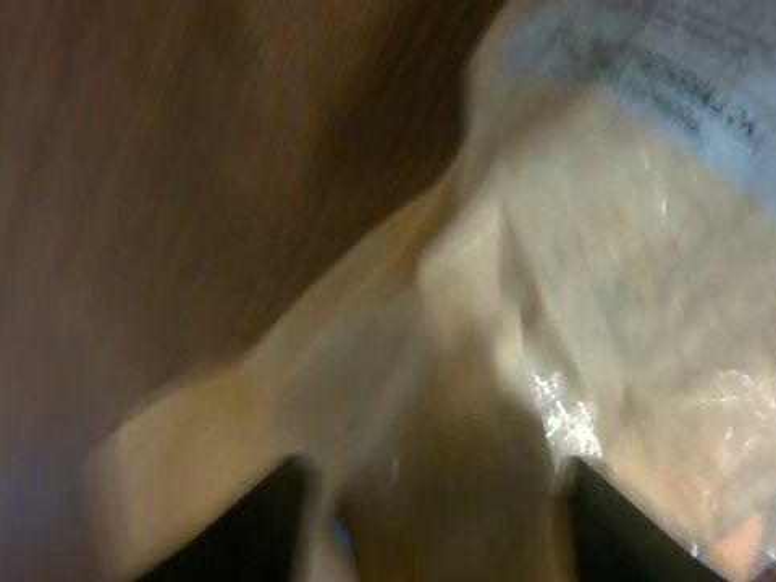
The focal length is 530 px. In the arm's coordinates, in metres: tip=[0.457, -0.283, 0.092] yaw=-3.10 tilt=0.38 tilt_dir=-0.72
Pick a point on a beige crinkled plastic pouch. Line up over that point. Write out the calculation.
Beige crinkled plastic pouch: at (655, 293)
Where the gripper would land: (509, 343)
Offset right in the picture ≈ 0.045 m
Offset up in the picture ≈ 0.023 m
Picture right, in the arm's axes = (cos(yaw), sin(yaw)) = (cos(-3.10), sin(-3.10)) = (-0.999, -0.042)
Picture up, in the arm's axes = (-sin(yaw), cos(yaw)) = (0.042, -0.999)
Move = offset right * picture right + offset up * picture up = 0.045 * (-0.999, -0.042) + 0.023 * (0.042, -0.999) = (-0.044, -0.025) m
New position = tip + move = (0.457, -0.283) + (-0.044, -0.025) = (0.413, -0.308) m
Distance to move = sqrt((-0.044)^2 + (-0.025)^2) = 0.051 m
Already lined up (within 0.02 m)? 0.051 >= 0.02, so no
